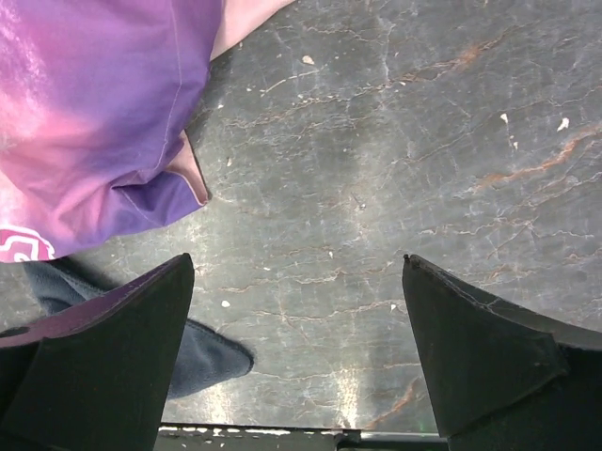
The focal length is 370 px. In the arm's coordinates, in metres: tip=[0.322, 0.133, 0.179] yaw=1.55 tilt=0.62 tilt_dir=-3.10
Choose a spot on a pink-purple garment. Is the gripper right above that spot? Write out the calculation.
Pink-purple garment: pixel (103, 77)
Going straight down, the gripper lands at: (306, 193)
Gap right in the picture ≈ -0.138 m
Gap up in the picture ≈ 0.087 m
Picture right, in the arm's axes = (cos(yaw), sin(yaw)) = (cos(1.55), sin(1.55)) = (0.021, 1.000)
Picture up, in the arm's axes = (-sin(yaw), cos(yaw)) = (-1.000, 0.021)
Move = gap right * picture right + gap up * picture up = -0.138 * (0.021, 1.000) + 0.087 * (-1.000, 0.021) = (-0.090, -0.136) m
Target = tip + move = (0.322, 0.133) + (-0.090, -0.136) = (0.232, -0.003) m
Length of the move = sqrt((-0.090)^2 + (-0.136)^2) = 0.163 m
Lined up (within 0.02 m)? 0.163 >= 0.02, so no
